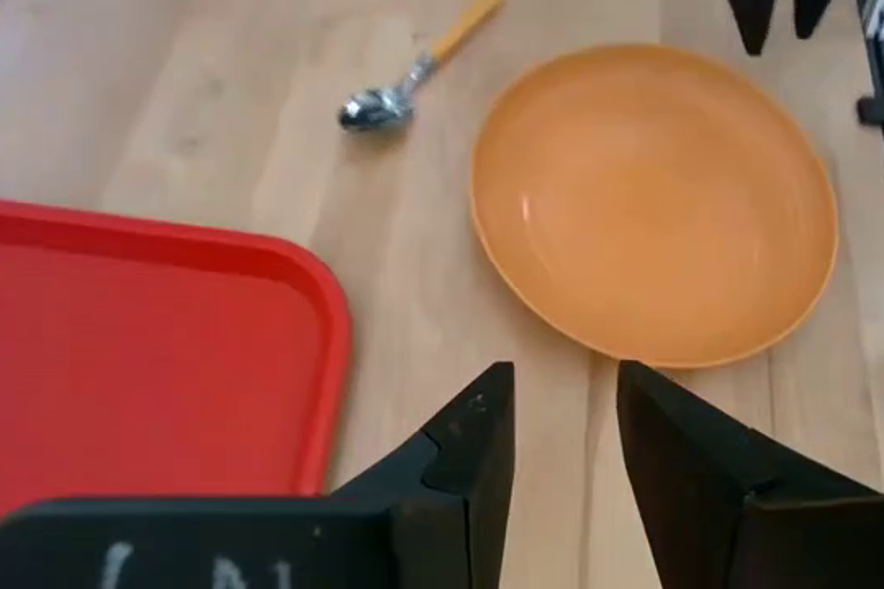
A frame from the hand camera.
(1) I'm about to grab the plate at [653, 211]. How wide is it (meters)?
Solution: Looks like 0.251 m.
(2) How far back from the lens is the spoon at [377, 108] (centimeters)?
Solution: About 37.3 cm.
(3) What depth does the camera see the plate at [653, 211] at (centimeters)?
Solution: Estimated at 38.9 cm.
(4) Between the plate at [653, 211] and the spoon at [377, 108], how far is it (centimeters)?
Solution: My estimate is 21.2 cm.
